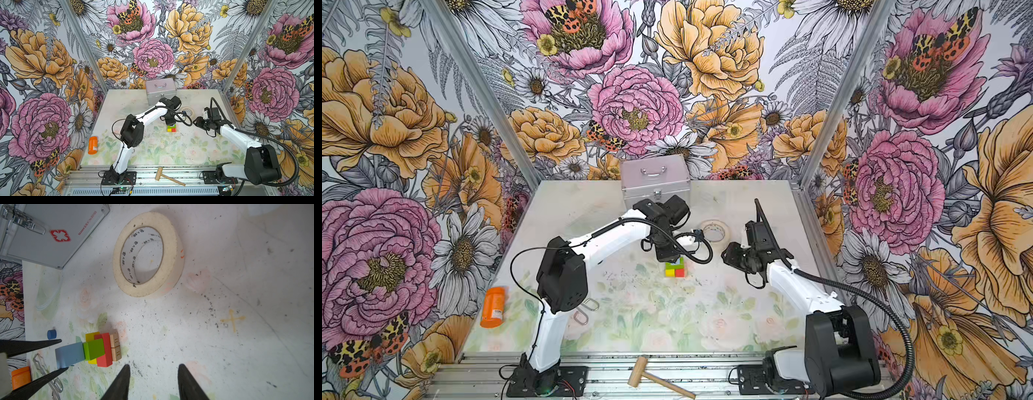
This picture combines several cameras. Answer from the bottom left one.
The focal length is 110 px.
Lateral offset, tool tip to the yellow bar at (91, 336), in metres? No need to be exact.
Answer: left: 0.13
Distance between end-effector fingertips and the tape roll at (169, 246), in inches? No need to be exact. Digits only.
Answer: 5
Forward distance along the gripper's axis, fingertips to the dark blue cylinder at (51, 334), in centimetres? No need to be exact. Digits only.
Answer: 23
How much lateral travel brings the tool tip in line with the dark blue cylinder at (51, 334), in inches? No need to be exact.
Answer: left: 13
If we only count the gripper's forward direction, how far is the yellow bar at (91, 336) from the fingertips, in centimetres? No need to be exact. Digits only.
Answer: 12
